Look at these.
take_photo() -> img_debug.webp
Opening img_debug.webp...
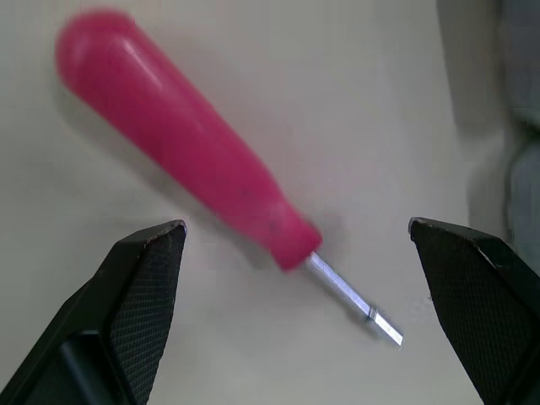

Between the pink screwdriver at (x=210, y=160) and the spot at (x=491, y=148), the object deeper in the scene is the spot at (x=491, y=148).
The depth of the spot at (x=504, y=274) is 63 mm.
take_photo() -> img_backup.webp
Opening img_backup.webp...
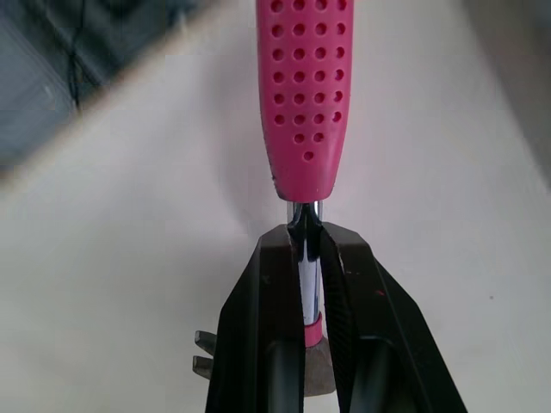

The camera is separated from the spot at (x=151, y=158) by 109 mm.
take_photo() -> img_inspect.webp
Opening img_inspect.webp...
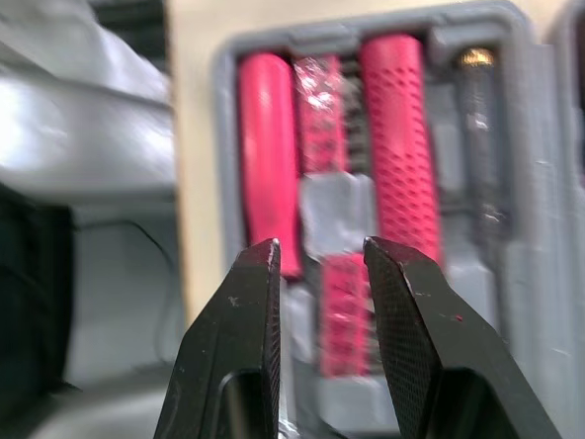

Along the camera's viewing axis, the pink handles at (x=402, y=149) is 144 mm out.
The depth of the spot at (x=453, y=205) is 148 mm.
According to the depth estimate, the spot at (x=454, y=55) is 145 mm from the camera.
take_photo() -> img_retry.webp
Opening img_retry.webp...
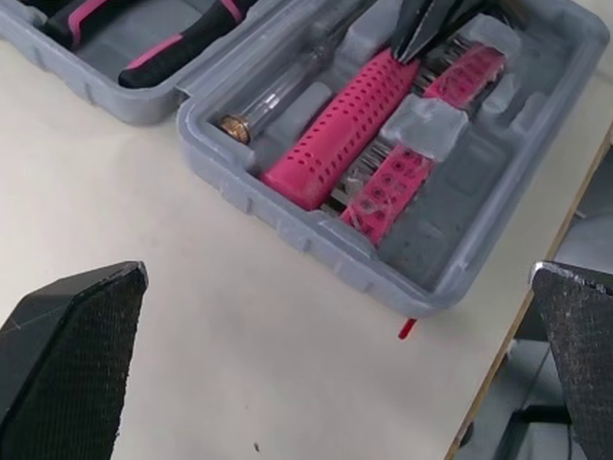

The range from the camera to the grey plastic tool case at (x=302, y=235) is 195 mm.
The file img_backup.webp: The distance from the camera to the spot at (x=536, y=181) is 117 mm.
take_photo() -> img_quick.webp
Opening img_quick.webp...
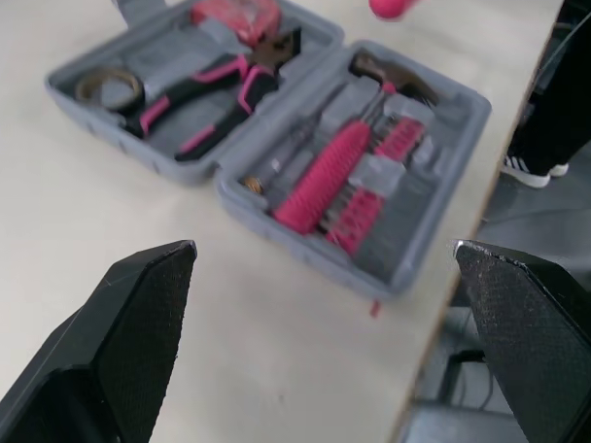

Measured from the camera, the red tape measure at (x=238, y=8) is 304 mm away.
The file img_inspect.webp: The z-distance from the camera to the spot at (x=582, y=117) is 136 mm.
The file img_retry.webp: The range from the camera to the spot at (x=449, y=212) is 225 mm.
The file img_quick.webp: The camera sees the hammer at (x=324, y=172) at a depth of 230 mm.
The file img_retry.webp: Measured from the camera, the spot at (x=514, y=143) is 245 mm away.
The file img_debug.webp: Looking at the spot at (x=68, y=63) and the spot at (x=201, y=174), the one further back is the spot at (x=201, y=174).
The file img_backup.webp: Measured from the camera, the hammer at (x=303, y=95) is 74 mm away.
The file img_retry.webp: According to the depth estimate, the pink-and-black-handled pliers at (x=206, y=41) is 231 mm from the camera.
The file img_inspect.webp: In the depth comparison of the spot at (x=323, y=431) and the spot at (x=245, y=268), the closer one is the spot at (x=245, y=268).
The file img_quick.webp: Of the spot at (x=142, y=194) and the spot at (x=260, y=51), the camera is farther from the spot at (x=260, y=51).
